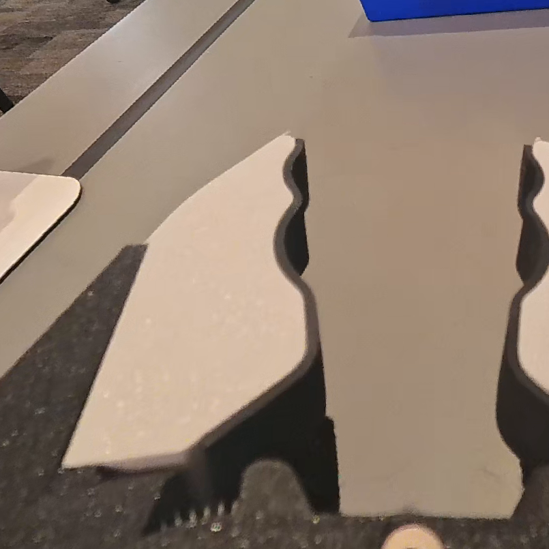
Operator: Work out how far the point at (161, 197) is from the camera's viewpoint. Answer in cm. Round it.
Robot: Close to 42 cm.
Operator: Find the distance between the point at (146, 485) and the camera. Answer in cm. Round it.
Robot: It's 7 cm away.
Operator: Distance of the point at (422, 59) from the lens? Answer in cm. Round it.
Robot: 41 cm or so.
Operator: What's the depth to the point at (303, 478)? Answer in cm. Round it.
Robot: I'd estimate 25 cm.
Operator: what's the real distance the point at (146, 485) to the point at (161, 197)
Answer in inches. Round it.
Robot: About 14 in apart.
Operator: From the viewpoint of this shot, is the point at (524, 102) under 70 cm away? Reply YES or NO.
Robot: YES
